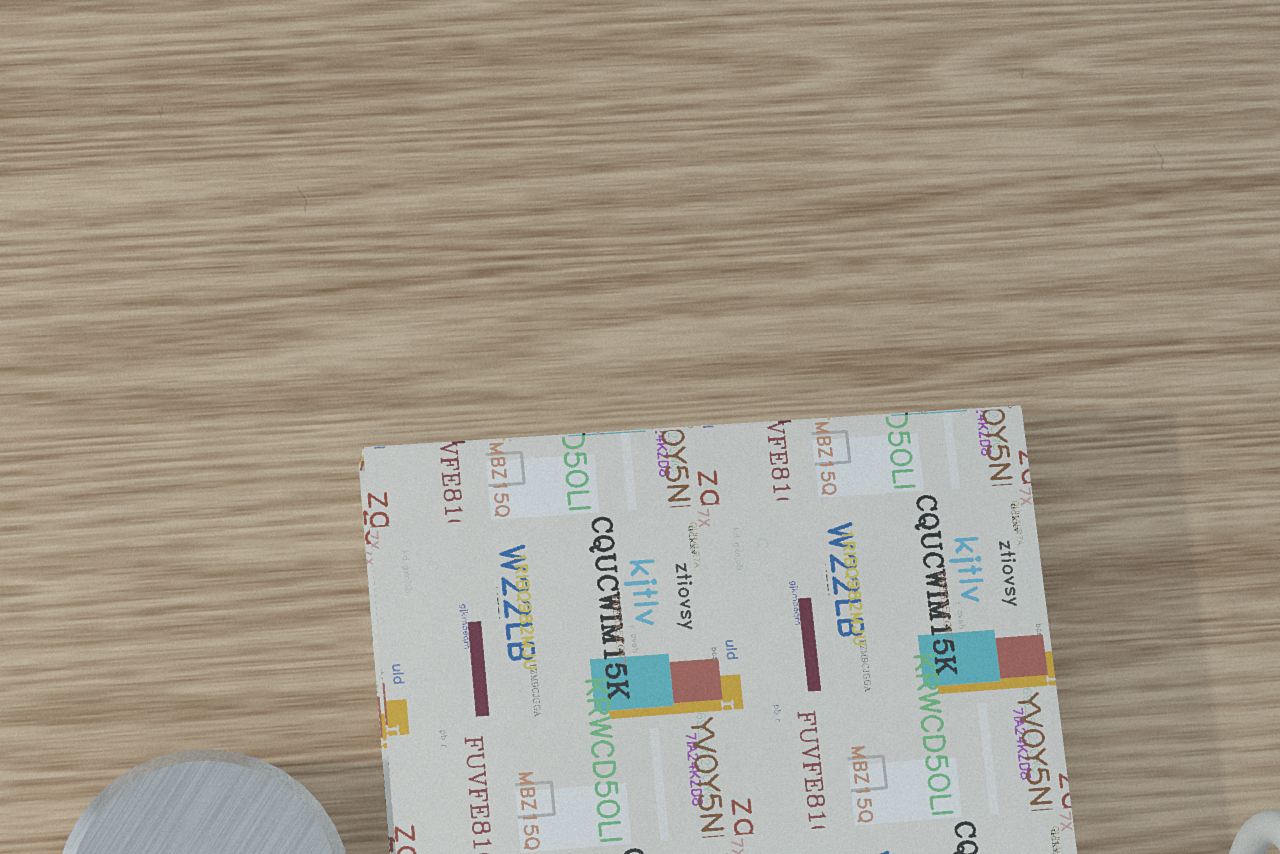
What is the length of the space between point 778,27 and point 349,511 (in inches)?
8.34

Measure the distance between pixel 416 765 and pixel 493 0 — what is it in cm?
25.2

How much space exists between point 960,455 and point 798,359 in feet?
0.207

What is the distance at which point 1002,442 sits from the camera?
1084mm

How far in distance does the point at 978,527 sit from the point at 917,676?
51 mm

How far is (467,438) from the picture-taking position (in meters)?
1.088

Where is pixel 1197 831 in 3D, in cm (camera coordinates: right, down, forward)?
(17.2, 12.5, 108.9)

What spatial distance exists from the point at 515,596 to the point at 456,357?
0.281 ft

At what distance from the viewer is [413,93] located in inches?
43.81

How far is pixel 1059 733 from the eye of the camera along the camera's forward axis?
1.064 meters

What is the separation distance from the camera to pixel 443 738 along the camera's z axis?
3.410 ft

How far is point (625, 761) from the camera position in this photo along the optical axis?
1045 millimetres

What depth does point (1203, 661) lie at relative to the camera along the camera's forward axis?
110.2 cm

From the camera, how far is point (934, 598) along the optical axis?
106.9 centimetres

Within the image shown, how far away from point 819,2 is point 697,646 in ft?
0.731

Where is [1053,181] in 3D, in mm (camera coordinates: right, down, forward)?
(133, -79, 1134)

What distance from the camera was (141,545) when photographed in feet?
3.500

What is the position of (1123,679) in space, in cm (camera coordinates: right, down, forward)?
(15.1, 7.9, 109.7)
